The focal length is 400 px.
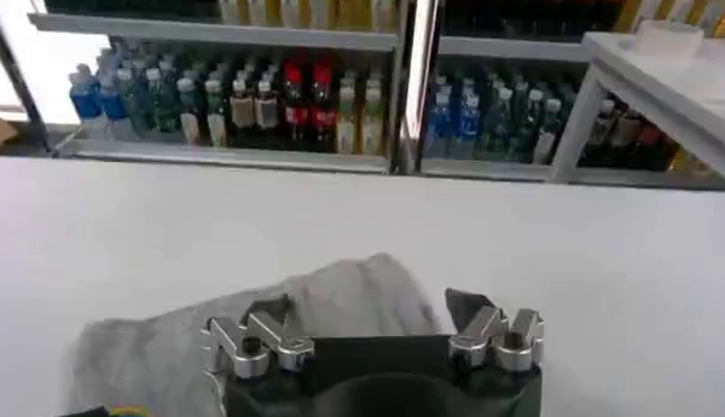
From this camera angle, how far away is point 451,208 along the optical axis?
0.986 ft

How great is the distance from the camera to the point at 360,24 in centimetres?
97.3

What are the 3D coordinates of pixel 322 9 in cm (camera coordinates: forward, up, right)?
(95.1, 47.0, -9.6)

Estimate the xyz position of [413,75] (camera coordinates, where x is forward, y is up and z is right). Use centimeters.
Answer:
(91.6, 30.2, 11.7)

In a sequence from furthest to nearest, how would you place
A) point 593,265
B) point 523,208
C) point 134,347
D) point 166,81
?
point 166,81, point 523,208, point 593,265, point 134,347

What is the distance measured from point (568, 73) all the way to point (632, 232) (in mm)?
1061

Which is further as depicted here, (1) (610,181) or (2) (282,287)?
(1) (610,181)

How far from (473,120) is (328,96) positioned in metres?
0.389

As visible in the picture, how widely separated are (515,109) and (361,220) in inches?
36.27

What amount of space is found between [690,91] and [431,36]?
488mm

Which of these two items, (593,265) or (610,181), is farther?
(610,181)

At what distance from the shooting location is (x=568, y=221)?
0.298 m

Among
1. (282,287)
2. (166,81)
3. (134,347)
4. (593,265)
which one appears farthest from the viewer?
(166,81)

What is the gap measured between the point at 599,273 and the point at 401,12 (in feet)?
2.531

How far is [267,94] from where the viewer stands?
1.064m

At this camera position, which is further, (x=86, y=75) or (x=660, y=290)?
(x=86, y=75)

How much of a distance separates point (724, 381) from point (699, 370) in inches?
0.42

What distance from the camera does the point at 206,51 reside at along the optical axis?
47.69 inches

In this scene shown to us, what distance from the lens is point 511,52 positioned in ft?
3.157

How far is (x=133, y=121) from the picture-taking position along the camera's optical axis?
1.106 metres

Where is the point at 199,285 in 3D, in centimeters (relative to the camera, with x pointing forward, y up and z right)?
(22.8, -4.5, -9.4)

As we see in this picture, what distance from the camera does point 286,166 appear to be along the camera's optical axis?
1112 mm

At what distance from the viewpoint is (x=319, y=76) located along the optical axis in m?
1.057
